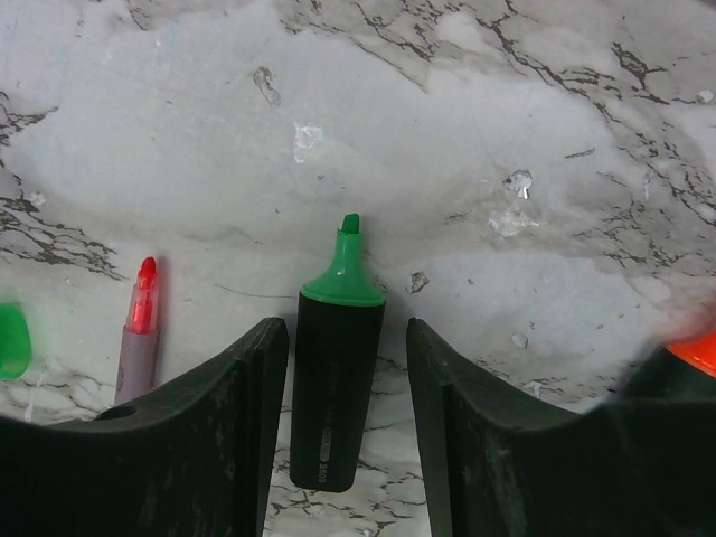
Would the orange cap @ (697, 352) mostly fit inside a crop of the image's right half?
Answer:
yes
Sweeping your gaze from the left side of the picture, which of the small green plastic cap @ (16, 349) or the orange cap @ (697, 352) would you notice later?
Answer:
the orange cap
